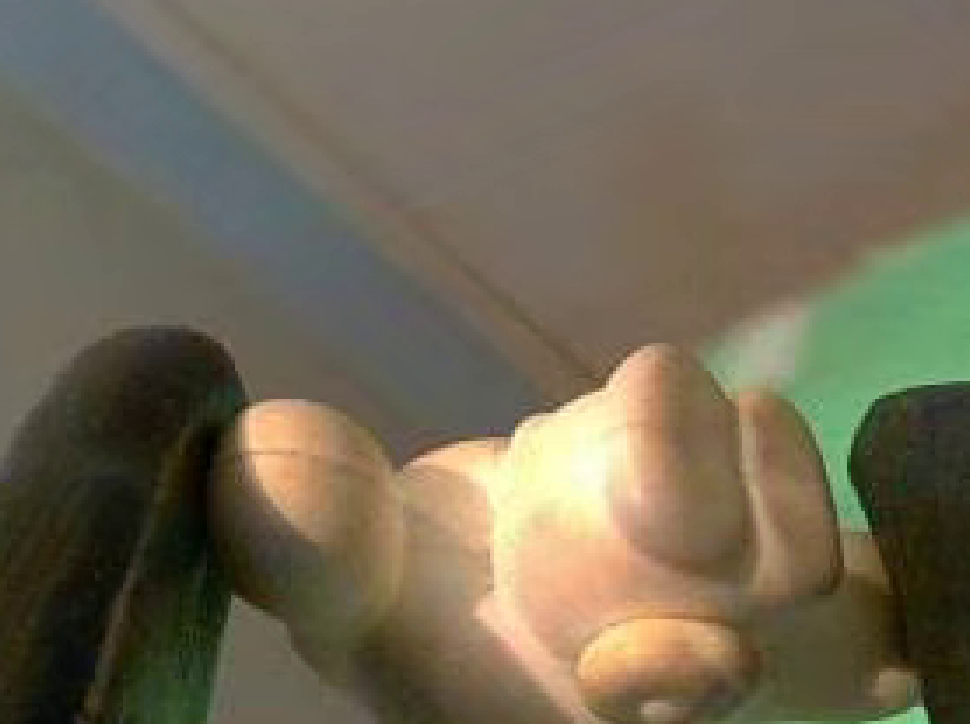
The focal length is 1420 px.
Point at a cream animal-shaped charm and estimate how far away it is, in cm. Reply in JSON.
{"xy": [544, 564], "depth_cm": 9.2}
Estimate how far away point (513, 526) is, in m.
0.095
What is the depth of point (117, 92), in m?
0.942
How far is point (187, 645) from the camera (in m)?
0.084
